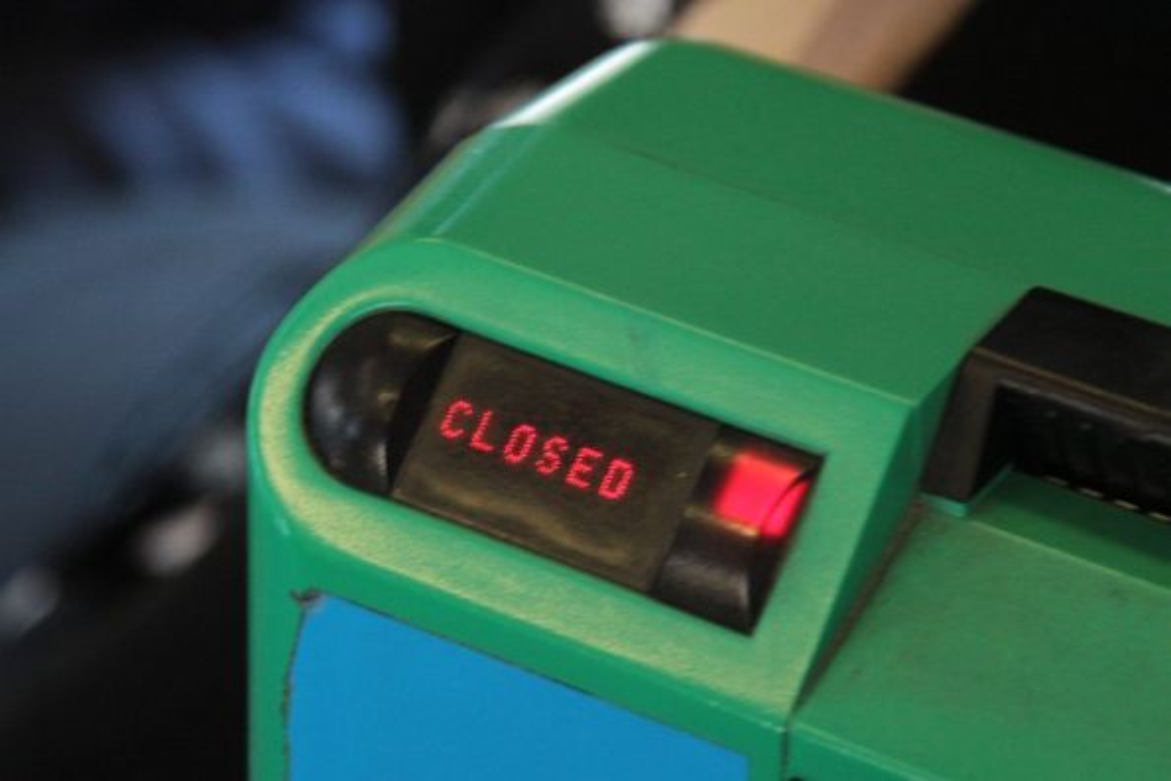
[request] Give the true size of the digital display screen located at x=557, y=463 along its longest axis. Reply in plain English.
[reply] Approximately 3.0 inches.
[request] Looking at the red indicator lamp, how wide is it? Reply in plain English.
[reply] Best guess: 0.6 inches.
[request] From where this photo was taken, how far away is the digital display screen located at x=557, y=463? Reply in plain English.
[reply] It's roughly 19.0 inches from the lens.
